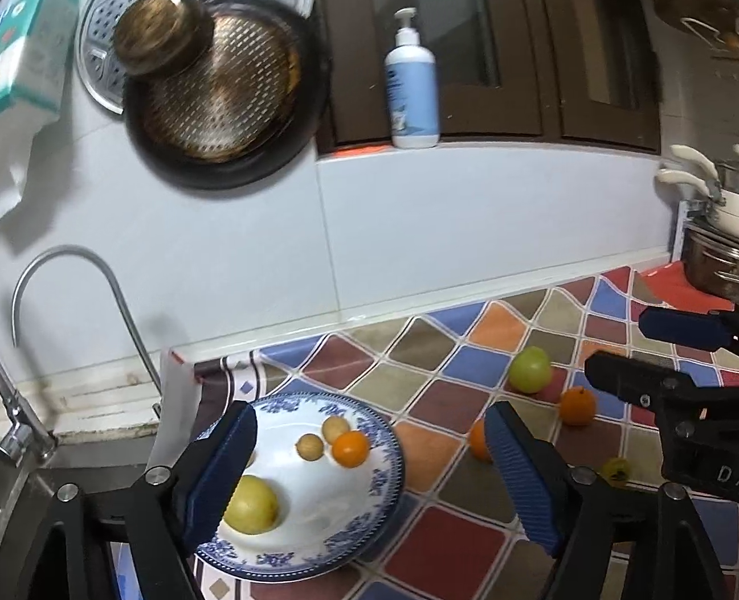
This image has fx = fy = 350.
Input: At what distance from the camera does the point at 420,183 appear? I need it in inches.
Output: Estimated at 15.9 in.
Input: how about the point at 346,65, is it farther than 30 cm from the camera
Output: Yes
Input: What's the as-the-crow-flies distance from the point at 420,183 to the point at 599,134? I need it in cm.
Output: ~41.5 cm
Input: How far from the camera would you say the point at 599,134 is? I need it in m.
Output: Somewhere near 0.497 m.
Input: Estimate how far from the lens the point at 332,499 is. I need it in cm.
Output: 25.7 cm from the camera.
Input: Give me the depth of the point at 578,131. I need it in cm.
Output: 48.7 cm, roughly.
